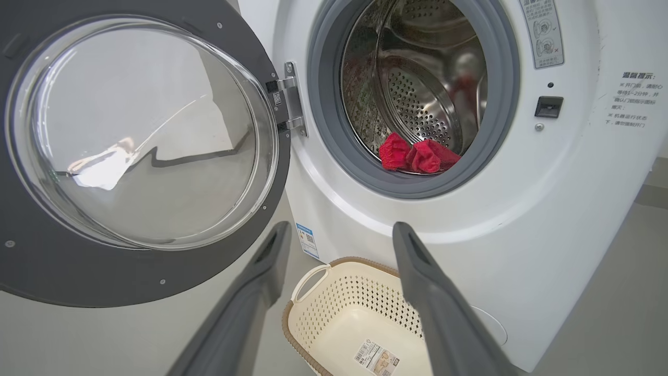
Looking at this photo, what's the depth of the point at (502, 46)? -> That's 26.5 cm.
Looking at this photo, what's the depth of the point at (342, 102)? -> That's 53.3 cm.
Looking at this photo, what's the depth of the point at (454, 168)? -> That's 36.7 cm.
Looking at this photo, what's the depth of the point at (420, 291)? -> That's 7.8 cm.
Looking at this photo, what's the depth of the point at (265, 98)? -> That's 45.7 cm.
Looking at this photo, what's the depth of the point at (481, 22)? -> That's 26.5 cm.
